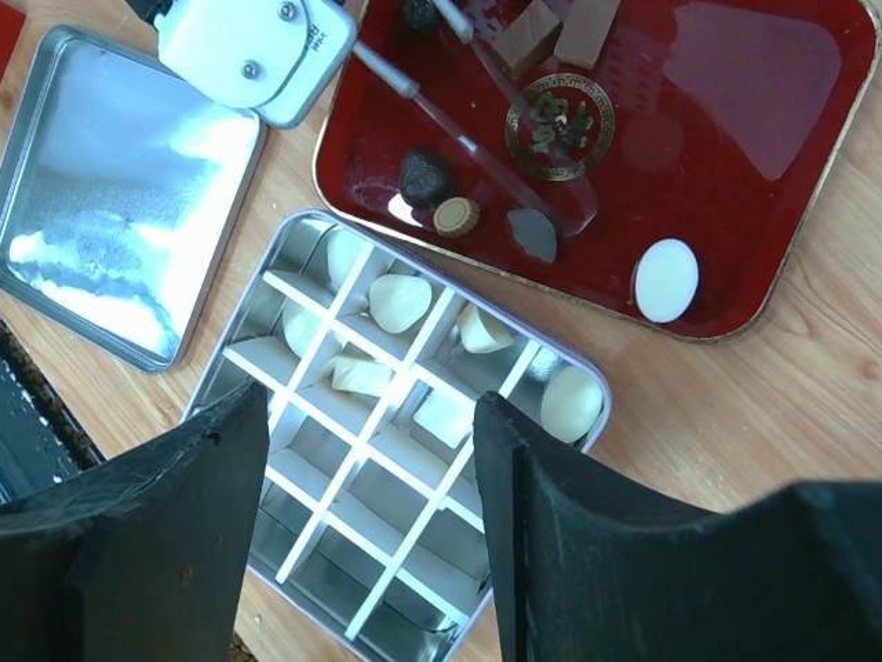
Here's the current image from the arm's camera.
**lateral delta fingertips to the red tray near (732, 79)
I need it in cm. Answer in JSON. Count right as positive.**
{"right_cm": 17.1}

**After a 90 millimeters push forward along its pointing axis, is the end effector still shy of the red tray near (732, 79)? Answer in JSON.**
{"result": true}

